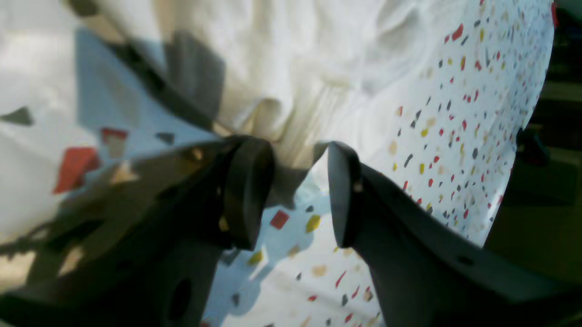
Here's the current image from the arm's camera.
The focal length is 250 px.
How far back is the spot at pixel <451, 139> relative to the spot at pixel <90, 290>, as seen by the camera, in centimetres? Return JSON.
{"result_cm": 19.3}
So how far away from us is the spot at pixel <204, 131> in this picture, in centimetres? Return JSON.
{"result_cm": 11.5}
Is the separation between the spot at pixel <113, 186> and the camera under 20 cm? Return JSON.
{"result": true}
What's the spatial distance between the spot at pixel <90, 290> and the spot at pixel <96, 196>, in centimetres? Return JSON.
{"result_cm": 6.4}
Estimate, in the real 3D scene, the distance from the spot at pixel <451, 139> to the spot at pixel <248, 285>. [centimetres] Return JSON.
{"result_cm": 22.4}
